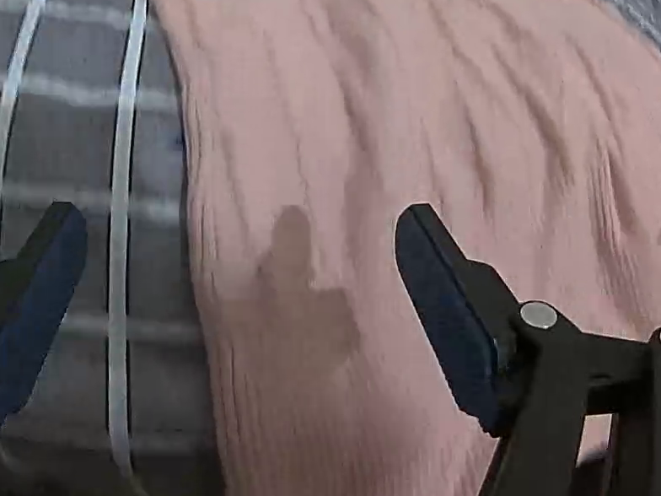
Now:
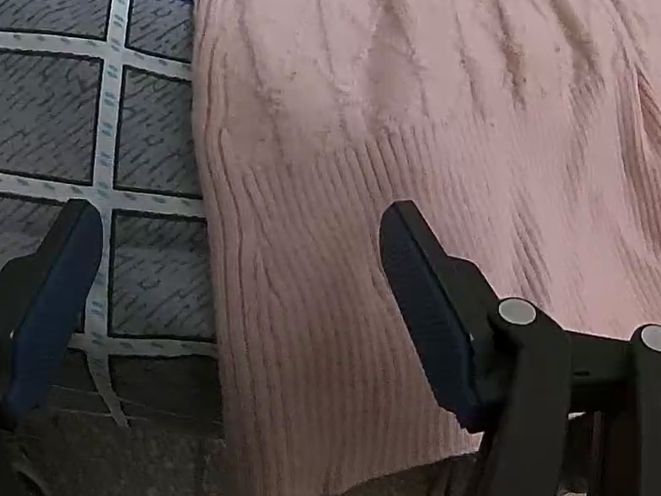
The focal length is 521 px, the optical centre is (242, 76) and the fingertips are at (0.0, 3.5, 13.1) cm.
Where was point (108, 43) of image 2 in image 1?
[113, 197]
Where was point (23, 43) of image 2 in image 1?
[39, 193]
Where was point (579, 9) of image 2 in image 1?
[554, 108]
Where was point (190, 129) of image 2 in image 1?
[188, 273]
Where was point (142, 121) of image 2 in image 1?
[147, 267]
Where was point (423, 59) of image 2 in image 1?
[395, 190]
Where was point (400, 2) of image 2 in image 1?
[375, 136]
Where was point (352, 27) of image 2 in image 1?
[331, 164]
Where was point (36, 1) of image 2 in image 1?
[48, 153]
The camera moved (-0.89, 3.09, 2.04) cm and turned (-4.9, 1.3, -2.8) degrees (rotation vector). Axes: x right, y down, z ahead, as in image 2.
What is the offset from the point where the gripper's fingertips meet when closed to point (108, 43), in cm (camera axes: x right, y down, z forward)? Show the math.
In image 1: (113, 197)
Lens distortion: small
Corrected for the turn = (113, 197) rotated by (4.9, -1.3, 2.8) degrees = (98, 145)
Shift in y = 145 − 43 = 102 px
Pixels from centre = 145 − 76 = 69 px
Depth = (focal length × move down − pixels from centre × move ahead) ÷ shift = (521 × 3.09 − 69 × 2.04) ÷ 102 = (1609.89 − 140.76) ÷ 102 = 1469.13 ÷ 102 = 14.4 cm
Right of the camera = (x − centre x) × depth ÷ focal length = (108 − 242) × 14.4 ÷ 521 = -3.7 cm
Down from the camera = (y − centre y) × depth ÷ focal length = (43 − 76) × 14.4 ÷ 521 = -0.9 cm
From the fingertips = (right, down, depth) − fingertips = (-3.7, -0.9, 14.4) − (0.0, 3.5, 13.1) = (-3.7, -4.4, 1.3) cm
Between the fingers? no
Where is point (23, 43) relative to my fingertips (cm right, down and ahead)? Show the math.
In image 1: (39, 193)
Lens distortion: too large to triangulate
Estimated depth ≈ 13.6 cm
Right of the camera ≈ -6.1 cm
Down from the camera ≈ -0.9 cm
From the fingertips = (right, down, depth) − fingertips = (-6.1, -0.9, 13.6) − (0.0, 3.5, 13.1) = (-6.1, -4.4, 0.5) cm
Between the fingers? no
